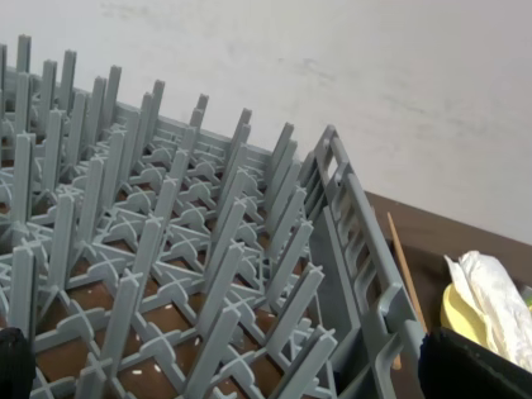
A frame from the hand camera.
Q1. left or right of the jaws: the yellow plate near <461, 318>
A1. Right.

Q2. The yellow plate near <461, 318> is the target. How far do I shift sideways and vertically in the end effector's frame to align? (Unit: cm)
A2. Right by 23.9cm, down by 20.7cm.

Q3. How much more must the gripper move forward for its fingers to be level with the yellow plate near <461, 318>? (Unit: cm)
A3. Approximately 24.5cm.

